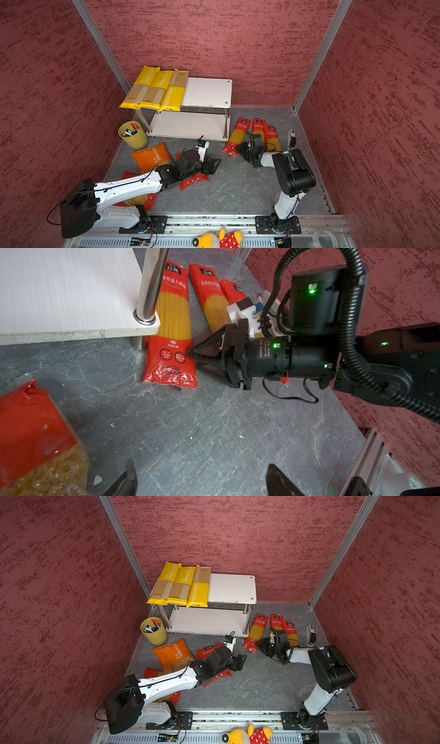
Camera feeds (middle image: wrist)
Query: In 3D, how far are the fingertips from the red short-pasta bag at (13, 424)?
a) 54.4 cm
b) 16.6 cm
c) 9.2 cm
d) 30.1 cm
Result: b) 16.6 cm
